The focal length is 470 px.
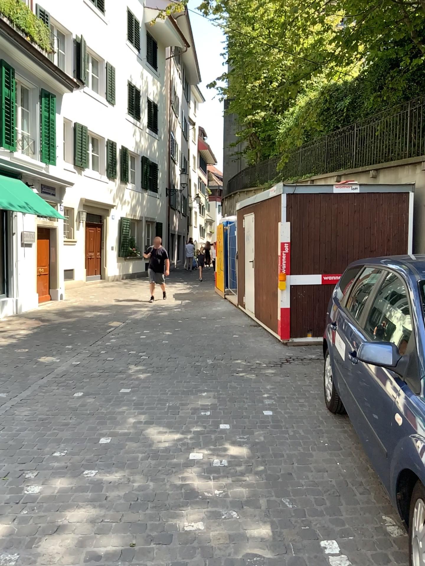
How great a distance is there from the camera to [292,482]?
3.12 metres

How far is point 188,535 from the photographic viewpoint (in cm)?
254

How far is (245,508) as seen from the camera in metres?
2.81

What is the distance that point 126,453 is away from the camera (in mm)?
3590

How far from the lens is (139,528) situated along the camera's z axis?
2.61 meters

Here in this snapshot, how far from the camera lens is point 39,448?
3.69m

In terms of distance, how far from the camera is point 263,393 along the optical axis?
193 inches

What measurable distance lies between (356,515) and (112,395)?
2849 mm

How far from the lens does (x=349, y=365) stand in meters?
3.14

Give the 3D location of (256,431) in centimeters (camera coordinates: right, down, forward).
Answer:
(36, 126, 398)

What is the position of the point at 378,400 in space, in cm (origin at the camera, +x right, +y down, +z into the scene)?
(87, 62, 248)

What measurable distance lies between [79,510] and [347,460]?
187cm

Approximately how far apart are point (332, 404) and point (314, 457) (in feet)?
3.12

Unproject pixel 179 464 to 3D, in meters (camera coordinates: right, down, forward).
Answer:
(-0.24, 1.32, 3.40)

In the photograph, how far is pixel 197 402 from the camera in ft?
15.3
